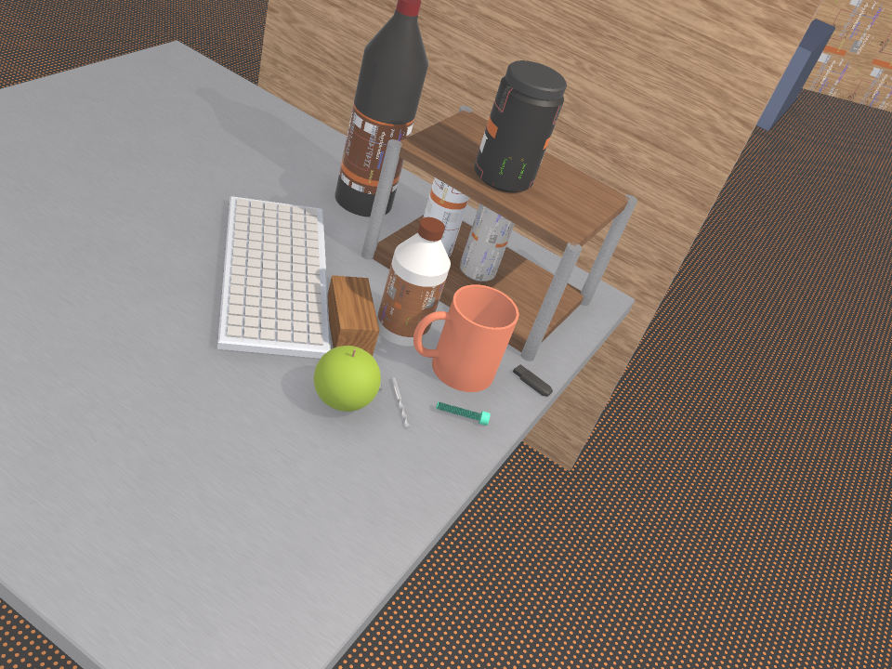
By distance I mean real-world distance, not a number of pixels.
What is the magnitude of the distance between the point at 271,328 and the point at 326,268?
0.169 m

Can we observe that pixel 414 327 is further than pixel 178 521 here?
Yes

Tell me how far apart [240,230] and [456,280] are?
29.8 centimetres

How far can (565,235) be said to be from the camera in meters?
1.039

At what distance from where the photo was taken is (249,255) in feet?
3.672

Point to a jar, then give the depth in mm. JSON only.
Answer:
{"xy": [519, 125], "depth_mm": 1016}

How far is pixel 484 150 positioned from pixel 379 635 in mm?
861

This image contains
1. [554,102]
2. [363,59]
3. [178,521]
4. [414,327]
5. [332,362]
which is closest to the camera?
[178,521]

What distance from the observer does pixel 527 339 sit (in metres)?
1.120

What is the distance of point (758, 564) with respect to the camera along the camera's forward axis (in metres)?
1.819

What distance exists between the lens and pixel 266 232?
1.165m

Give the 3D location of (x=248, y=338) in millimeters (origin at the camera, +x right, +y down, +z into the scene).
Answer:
(-229, 5, 1010)

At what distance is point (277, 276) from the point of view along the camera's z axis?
110.8 centimetres

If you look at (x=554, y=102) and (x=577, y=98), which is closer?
(x=554, y=102)

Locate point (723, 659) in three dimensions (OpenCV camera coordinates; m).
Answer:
(0.516, 0.605, 1.620)

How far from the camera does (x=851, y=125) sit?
396.3 cm

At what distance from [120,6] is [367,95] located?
223.3 cm

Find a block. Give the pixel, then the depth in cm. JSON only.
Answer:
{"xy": [352, 313], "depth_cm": 104.4}

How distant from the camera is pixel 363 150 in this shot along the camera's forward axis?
1.217 meters
